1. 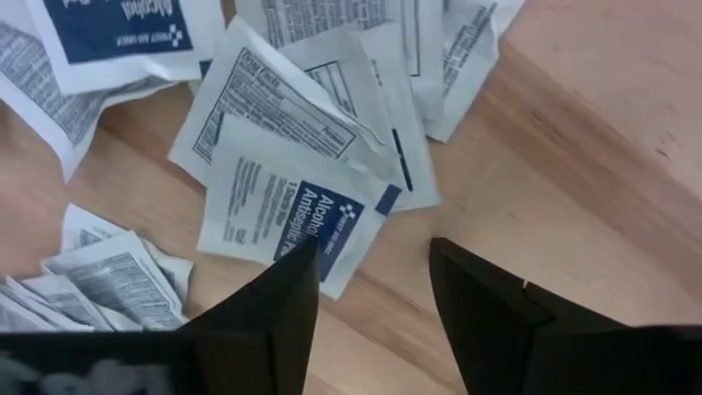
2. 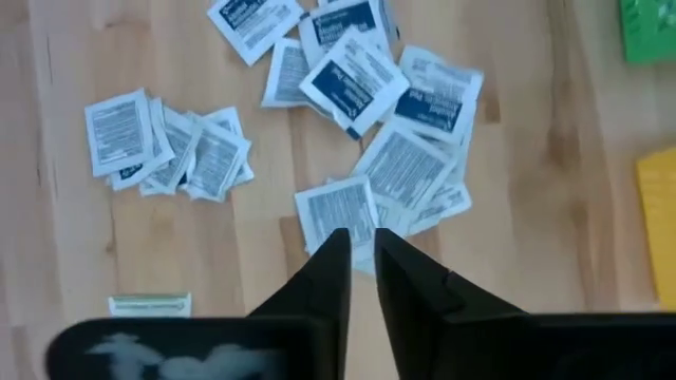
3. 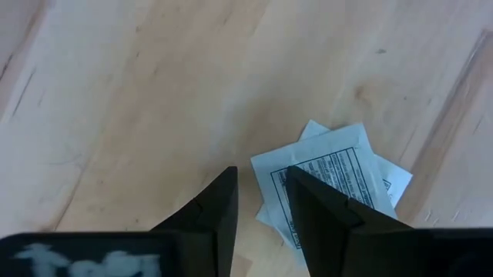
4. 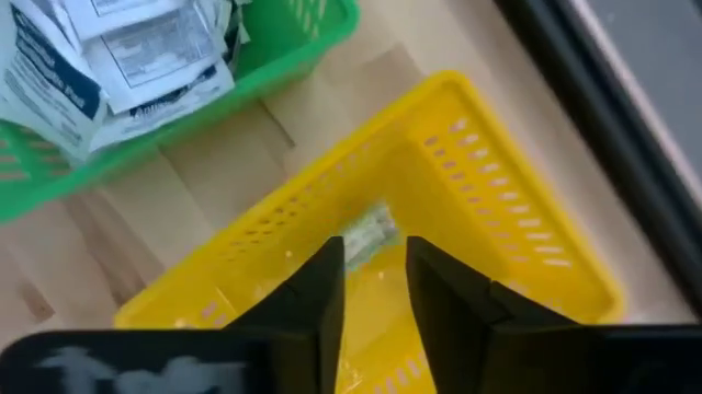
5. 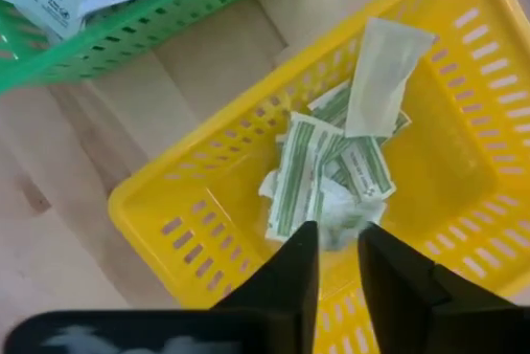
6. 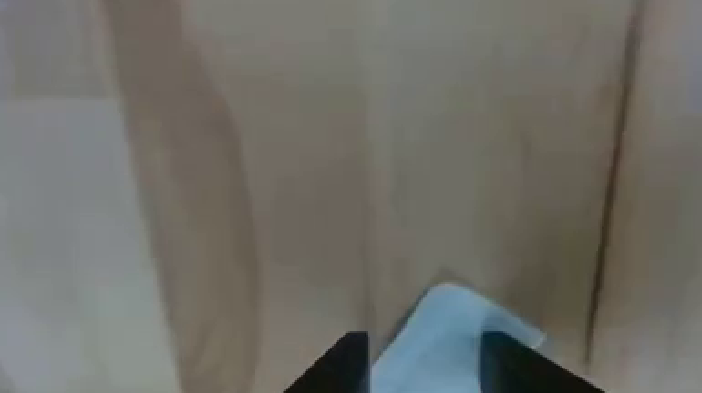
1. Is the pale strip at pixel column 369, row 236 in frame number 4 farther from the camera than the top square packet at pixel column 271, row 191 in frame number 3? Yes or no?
yes
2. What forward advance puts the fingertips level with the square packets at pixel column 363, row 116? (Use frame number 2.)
115mm
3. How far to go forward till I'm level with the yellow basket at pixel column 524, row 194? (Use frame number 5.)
47mm
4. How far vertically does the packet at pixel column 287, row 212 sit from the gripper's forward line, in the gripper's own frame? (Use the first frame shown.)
up: 13mm
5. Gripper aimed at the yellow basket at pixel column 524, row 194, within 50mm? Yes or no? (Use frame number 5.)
no
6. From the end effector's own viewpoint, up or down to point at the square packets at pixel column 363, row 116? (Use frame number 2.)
up
